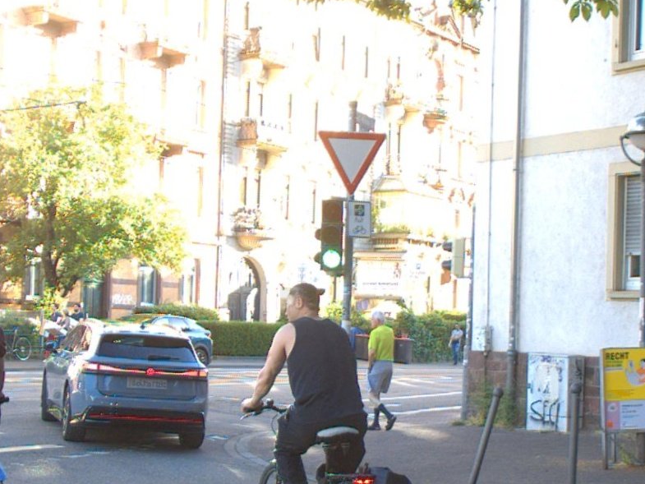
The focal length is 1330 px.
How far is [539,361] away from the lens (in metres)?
18.8

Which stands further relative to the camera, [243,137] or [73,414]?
[243,137]

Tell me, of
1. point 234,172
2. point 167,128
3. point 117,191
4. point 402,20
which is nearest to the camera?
point 402,20

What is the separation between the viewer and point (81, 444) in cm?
1687

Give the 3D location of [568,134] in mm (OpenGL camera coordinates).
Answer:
(3548, 1475, -19176)

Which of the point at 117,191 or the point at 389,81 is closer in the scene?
the point at 117,191

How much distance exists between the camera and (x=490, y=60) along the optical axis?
2057cm

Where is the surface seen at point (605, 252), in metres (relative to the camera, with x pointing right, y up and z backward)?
(3.97, -0.14, -18.51)

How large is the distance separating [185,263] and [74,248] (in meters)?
4.13

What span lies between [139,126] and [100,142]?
1.44 m

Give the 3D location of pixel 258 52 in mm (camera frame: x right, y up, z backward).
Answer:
(-2777, 7811, -58211)

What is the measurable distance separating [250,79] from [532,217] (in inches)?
1598

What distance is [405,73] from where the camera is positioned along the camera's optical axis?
232ft

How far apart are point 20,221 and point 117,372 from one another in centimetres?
3225

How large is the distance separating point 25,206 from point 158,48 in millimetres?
10766

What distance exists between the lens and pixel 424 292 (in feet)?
224

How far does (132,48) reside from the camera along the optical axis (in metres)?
53.0

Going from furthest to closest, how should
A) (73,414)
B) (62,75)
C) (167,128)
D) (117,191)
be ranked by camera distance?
(167,128)
(62,75)
(117,191)
(73,414)

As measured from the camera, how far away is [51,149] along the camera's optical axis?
4273cm

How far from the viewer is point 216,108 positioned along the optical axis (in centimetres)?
5746

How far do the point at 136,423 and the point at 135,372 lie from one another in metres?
0.60

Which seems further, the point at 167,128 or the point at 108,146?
the point at 167,128

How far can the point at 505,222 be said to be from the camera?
793 inches
